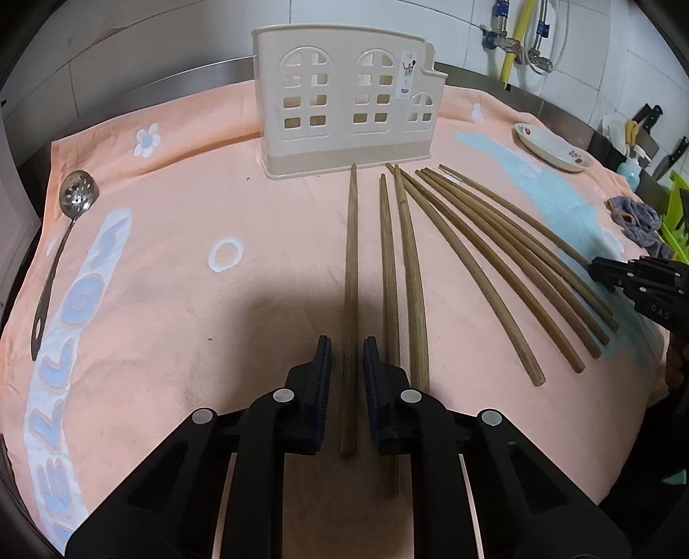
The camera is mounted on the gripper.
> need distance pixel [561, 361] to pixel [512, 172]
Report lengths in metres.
around 0.282 m
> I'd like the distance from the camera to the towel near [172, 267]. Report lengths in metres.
around 0.155 m
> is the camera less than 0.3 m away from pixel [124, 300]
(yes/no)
yes
